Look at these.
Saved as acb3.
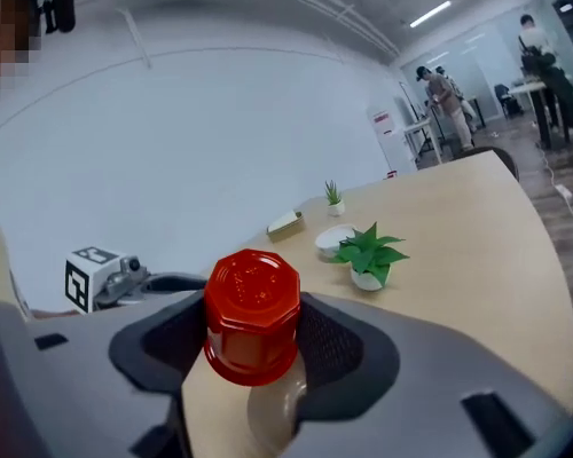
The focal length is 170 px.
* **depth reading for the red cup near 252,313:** 0.076 meters
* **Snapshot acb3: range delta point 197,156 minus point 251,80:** -0.230 meters
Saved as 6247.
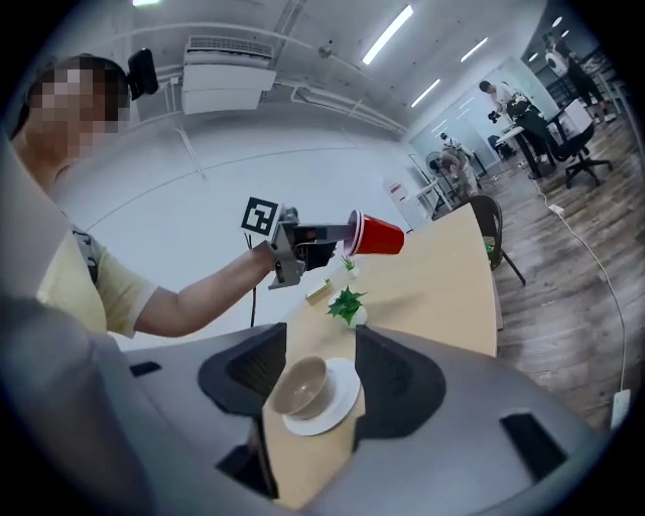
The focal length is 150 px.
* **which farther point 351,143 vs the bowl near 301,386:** point 351,143
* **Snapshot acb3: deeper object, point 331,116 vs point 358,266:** point 331,116
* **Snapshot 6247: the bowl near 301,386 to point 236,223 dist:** 1.136 meters
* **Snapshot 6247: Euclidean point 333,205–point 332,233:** 1.485 meters
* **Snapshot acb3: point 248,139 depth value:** 1.002 meters
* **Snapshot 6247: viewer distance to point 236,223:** 1.058 meters
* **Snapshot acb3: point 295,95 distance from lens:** 1.288 meters
